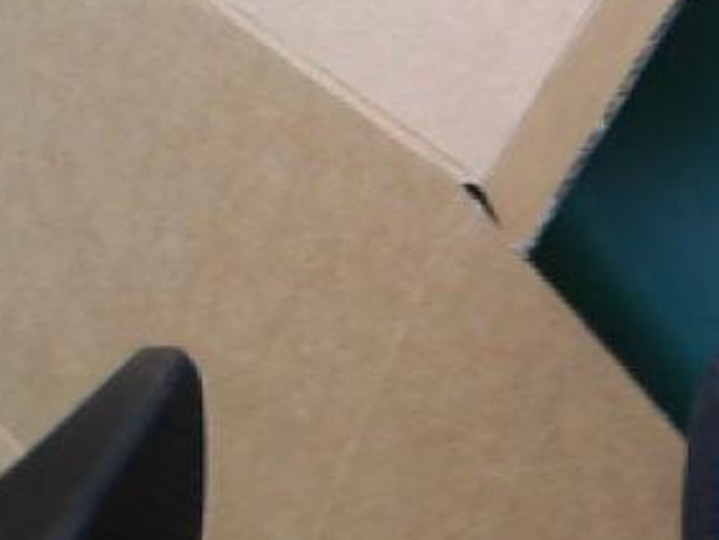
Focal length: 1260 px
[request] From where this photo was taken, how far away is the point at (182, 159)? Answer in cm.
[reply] 36.8
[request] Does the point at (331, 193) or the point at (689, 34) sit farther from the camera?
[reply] point at (331, 193)
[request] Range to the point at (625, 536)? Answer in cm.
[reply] 30.9
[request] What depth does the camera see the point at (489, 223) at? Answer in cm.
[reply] 31.6
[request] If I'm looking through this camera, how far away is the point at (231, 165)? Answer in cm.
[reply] 35.9
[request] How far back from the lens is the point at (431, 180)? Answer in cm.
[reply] 32.4
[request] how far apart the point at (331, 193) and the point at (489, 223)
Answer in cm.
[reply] 4.9
